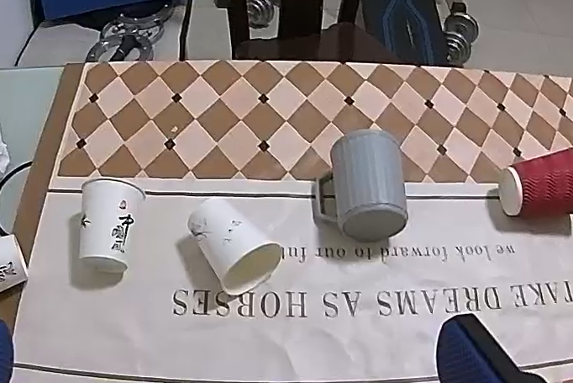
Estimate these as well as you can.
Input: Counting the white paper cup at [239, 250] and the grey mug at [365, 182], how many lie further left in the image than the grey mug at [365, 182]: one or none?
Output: one
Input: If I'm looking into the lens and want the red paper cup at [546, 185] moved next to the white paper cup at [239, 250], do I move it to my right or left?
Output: right
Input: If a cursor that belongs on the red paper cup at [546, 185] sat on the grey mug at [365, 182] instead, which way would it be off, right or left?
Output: left
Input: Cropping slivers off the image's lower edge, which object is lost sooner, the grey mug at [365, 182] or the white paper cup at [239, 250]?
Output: the white paper cup
